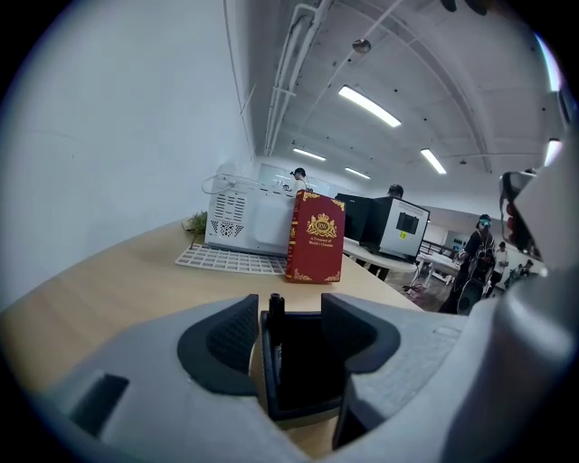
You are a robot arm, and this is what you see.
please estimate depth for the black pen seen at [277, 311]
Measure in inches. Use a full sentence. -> The black pen seen at [277, 311] sits 4.2in from the camera.
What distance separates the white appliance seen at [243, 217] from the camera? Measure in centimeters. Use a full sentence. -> The white appliance seen at [243, 217] lies at roughly 44.8cm from the camera.
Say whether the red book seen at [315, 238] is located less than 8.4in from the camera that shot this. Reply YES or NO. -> NO
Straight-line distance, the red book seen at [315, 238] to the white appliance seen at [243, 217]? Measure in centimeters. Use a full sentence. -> The vector from the red book seen at [315, 238] to the white appliance seen at [243, 217] has a length of 24.6cm.
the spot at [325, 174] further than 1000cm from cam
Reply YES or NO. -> NO
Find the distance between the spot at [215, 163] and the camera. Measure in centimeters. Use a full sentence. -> In this image, the depth of the spot at [215, 163] is roughly 135.2cm.
